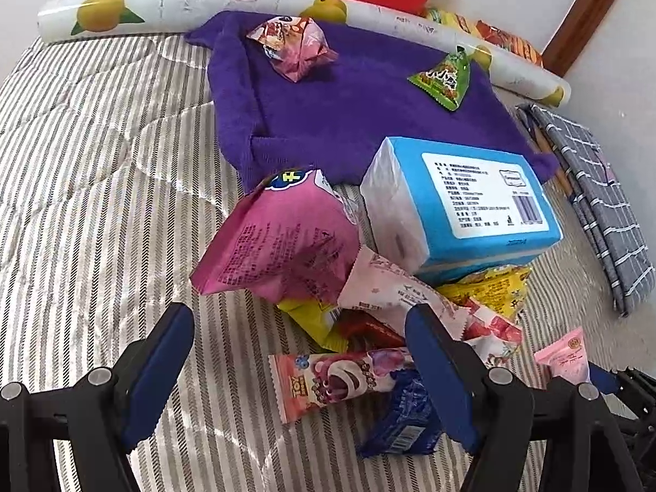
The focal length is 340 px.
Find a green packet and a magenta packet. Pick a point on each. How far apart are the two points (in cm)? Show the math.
Green packet: at (447, 82), depth ≈ 34.5 cm
Magenta packet: at (288, 240), depth ≈ 15.8 cm
Gap in the image plane ≈ 24.7 cm
Depth gap = 34.5 - 15.8 = 18.7 cm
Total distance = sqrt(gap in the image plane^2 + depth gap^2) = sqrt(24.7^2 + 18.7^2) = 31.0 cm
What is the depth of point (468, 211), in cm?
19.3
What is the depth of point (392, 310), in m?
0.16
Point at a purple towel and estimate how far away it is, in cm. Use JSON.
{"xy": [328, 121], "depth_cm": 28.7}
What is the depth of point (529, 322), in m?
0.23
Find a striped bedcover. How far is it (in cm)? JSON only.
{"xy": [96, 186], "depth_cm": 20.5}
